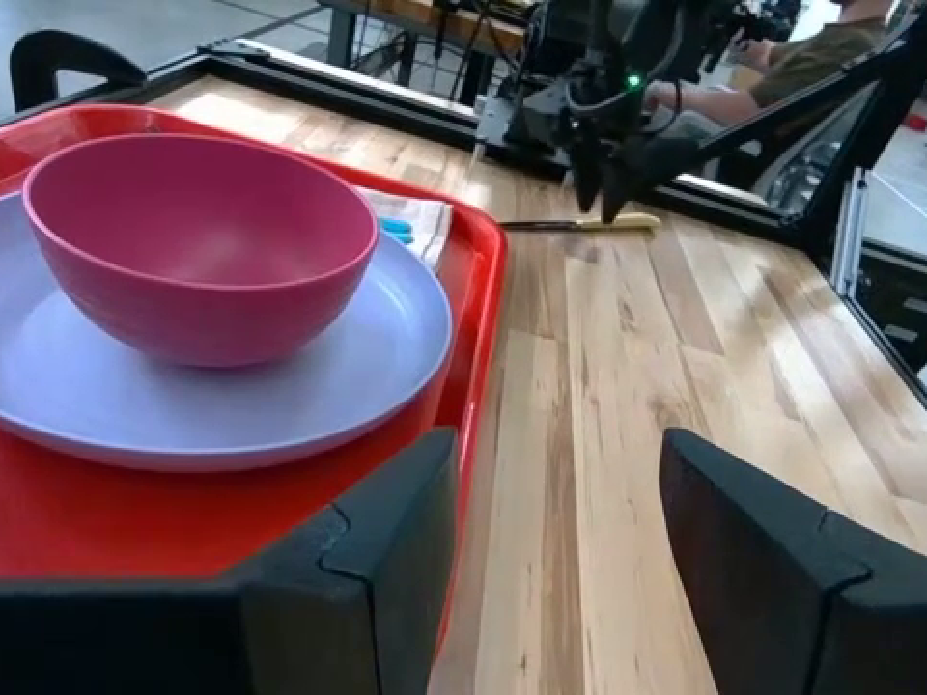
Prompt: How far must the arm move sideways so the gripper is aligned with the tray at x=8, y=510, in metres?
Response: 0.201 metres to the left

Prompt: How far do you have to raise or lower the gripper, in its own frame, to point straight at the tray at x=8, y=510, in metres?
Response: 0.080 metres down

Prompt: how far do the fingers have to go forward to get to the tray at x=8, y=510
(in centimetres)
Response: 10.2 centimetres

